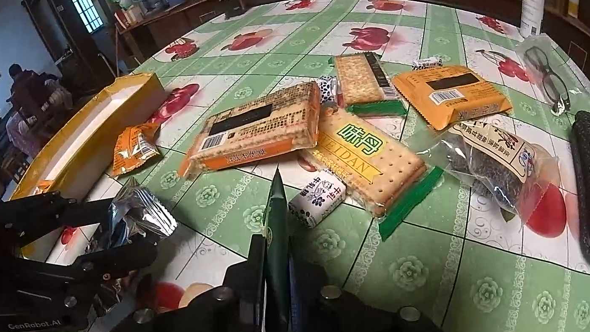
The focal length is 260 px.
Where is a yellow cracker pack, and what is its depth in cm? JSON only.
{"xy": [368, 159], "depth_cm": 15.3}
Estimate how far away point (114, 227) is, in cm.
14.6
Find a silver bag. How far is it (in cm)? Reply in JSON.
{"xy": [144, 214], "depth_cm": 15.1}
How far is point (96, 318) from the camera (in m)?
0.14
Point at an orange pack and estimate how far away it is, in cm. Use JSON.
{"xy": [452, 96], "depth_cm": 16.8}
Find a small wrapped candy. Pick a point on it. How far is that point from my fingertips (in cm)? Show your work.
Where the fingertips would meet: pixel (275, 247), depth ≈ 12.9 cm
Small wrapped candy: pixel (319, 199), depth ≈ 15.2 cm
Forward = object depth − fingertip depth = 15.2 − 12.9 = 2.3 cm
Right of the fingertips ≈ 2.6 cm
Down from the fingertips ≈ -2.2 cm
Distance = √(forward² + right² + down²) = √(2.3² + 2.6² + (-2.2)²) = 4.1 cm
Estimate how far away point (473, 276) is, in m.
0.10
